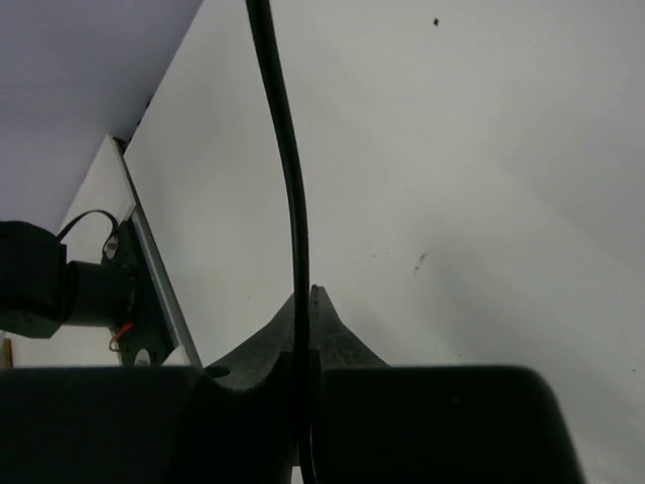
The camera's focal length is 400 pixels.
How far from the camera would you say the spot at pixel column 563, row 392 is? I need it in meters. Roughly is fine. ~0.16 m
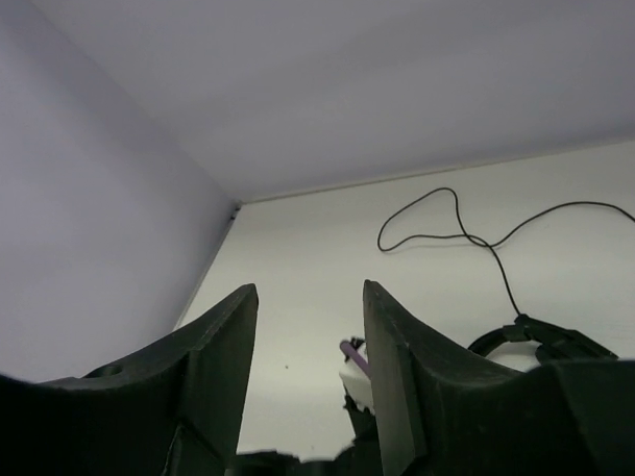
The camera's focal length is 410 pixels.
How far from the camera would you say the spot at pixel column 306, row 133 is? I need it in meters. Roughly is fine. ~0.84 m
